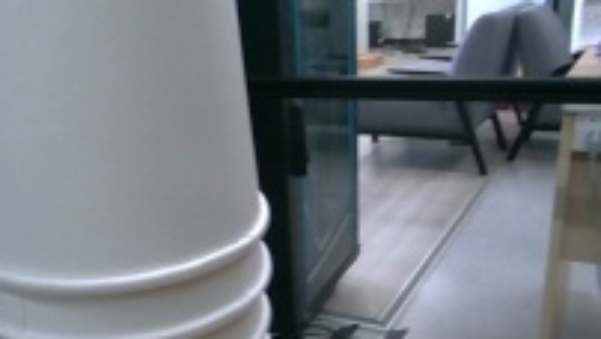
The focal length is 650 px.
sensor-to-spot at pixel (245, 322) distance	0.17m
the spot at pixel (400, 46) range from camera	4.74m
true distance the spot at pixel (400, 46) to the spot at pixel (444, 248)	2.55m
